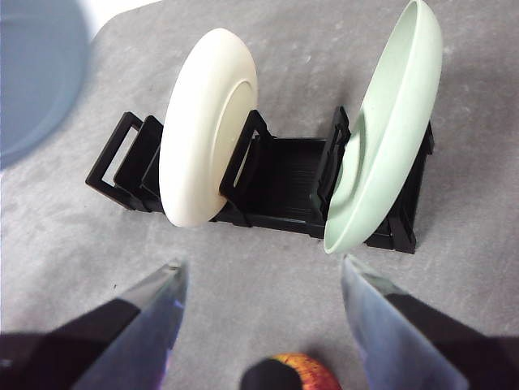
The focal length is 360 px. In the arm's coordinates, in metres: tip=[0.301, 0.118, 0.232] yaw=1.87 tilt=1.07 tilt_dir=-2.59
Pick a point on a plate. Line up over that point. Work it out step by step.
Plate: at (215, 91)
Going straight down, the gripper lands at: (375, 376)
Error right in the picture ≈ -0.065 m
Error up in the picture ≈ 0.185 m
Picture right, in the arm's axes = (cos(yaw), sin(yaw)) = (cos(1.87), sin(1.87)) = (-0.295, 0.956)
Picture up, in the arm's axes = (-sin(yaw), cos(yaw)) = (-0.956, -0.295)
Move = error right × picture right + error up × picture up = -0.065 × (-0.295, 0.956) + 0.185 × (-0.956, -0.295) = (-0.158, -0.117) m
Target = tip + move = (0.301, 0.118) + (-0.158, -0.117) = (0.143, 0.001) m
Length of the move = √((-0.158)² + (-0.117)²) = 0.197 m
Already lined up (within 0.02 m)? 0.197 ≥ 0.02, so no
